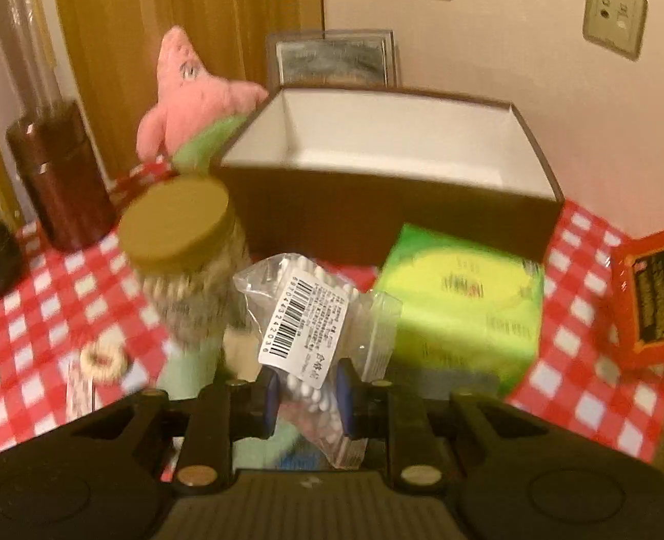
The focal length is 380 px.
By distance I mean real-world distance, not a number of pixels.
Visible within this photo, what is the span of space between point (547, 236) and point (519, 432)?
1.007ft

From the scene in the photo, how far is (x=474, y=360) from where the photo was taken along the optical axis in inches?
10.35

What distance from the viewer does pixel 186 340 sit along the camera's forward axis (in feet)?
1.014

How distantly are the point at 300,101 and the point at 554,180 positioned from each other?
1.221 ft

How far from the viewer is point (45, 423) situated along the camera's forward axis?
0.268 metres

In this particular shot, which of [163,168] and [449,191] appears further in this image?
[163,168]

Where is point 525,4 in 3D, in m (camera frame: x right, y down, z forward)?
(0.279, -0.372, 0.391)

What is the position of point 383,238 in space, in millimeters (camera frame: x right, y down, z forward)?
(50, -31, 373)

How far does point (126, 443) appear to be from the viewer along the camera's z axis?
0.064 metres

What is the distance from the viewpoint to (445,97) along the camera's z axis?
0.482 meters

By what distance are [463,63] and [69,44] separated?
61.8cm

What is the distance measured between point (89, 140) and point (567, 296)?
61.5 centimetres

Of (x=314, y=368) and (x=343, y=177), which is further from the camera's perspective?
(x=343, y=177)

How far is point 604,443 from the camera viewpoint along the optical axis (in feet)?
0.818

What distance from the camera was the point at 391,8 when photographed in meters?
0.563

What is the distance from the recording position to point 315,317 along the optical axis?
0.158 metres

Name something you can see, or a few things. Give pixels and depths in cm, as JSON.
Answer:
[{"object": "green tissue pack", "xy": [464, 308], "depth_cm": 26.3}, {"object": "pink plush star", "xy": [188, 97], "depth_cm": 47.9}, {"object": "dark brown canister", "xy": [58, 180], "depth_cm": 37.8}, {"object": "brown box", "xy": [386, 191], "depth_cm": 33.1}, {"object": "gold lid", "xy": [180, 236], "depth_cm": 25.1}, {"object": "table", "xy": [28, 317], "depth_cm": 35.9}]
